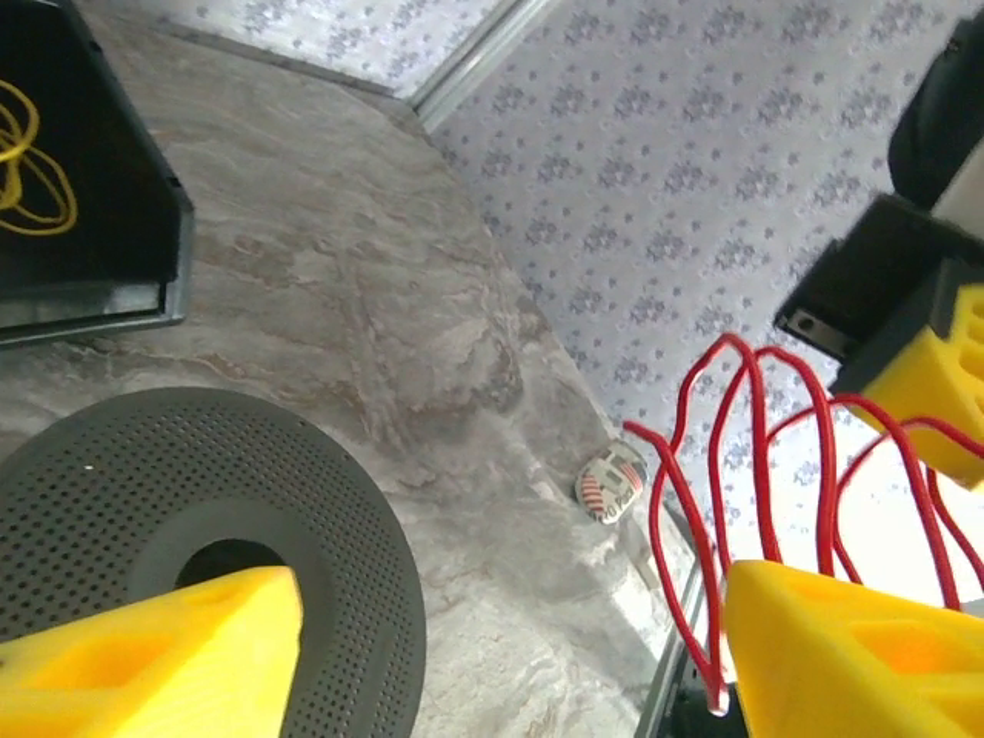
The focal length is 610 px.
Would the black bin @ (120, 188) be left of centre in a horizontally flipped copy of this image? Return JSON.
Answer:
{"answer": "no"}
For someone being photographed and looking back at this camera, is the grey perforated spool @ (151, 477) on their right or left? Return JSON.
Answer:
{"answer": "right"}
